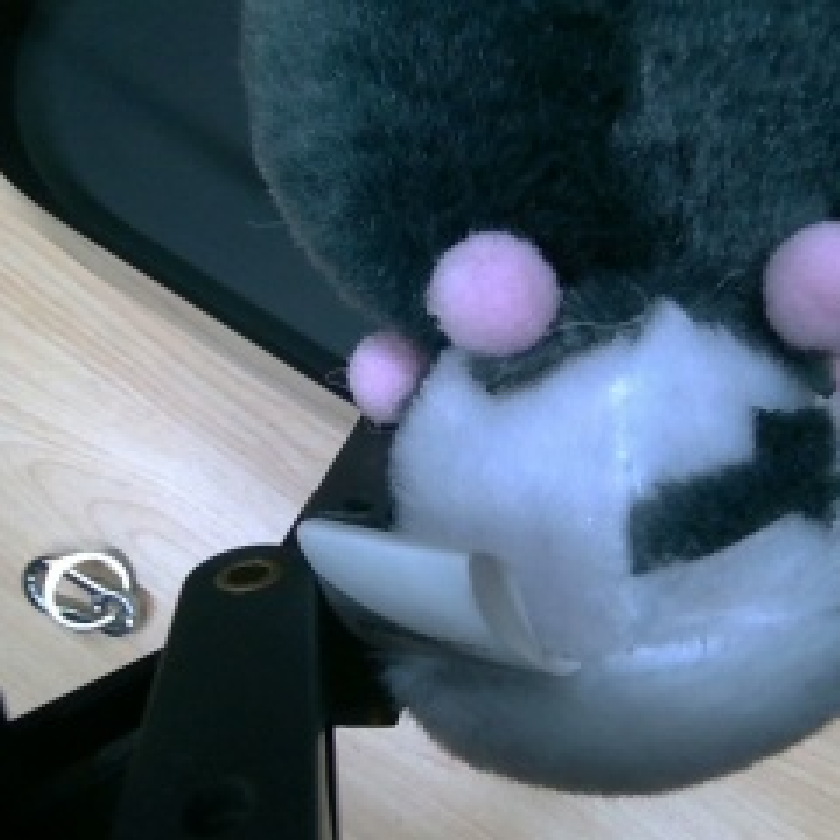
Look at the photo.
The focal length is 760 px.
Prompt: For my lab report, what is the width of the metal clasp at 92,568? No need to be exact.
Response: The breadth of the metal clasp at 92,568 is about 3 cm.

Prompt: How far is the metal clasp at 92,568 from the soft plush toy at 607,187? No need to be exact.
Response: The Euclidean distance from the metal clasp at 92,568 to the soft plush toy at 607,187 measures 30 cm.

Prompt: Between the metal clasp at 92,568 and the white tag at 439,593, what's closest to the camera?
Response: Out of the metal clasp at 92,568 and the white tag at 439,593, closest to the camera is the white tag.

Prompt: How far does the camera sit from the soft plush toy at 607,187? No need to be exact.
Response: Along the camera's viewing axis, the soft plush toy at 607,187 is 7 cm out.

